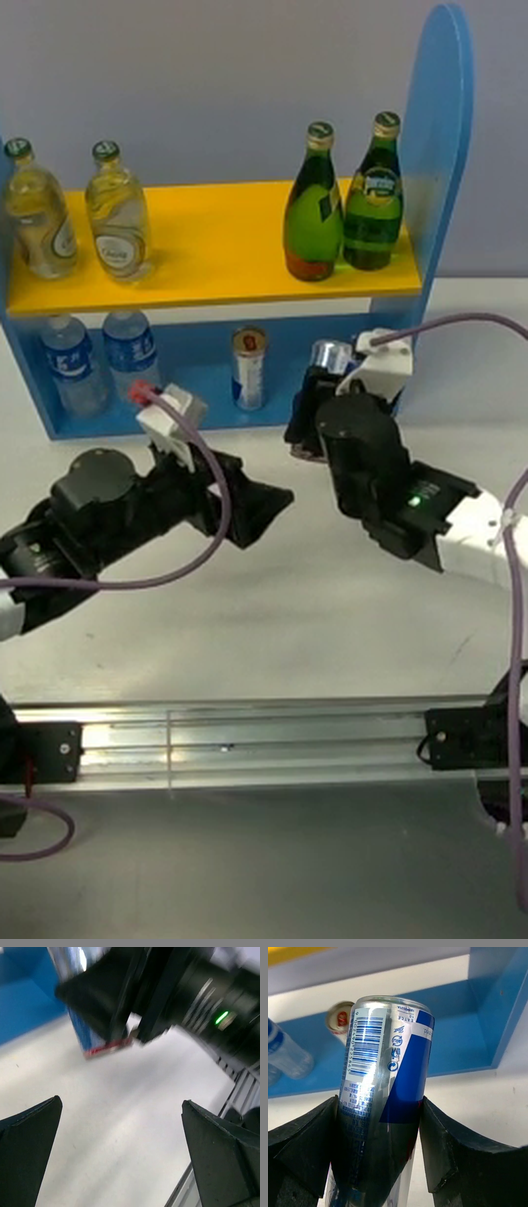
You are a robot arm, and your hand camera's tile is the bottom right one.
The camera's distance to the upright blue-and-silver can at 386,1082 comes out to 11 centimeters.
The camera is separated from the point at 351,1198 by 11 centimeters.
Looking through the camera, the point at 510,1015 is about 24 centimeters away.
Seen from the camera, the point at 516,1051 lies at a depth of 37 centimeters.
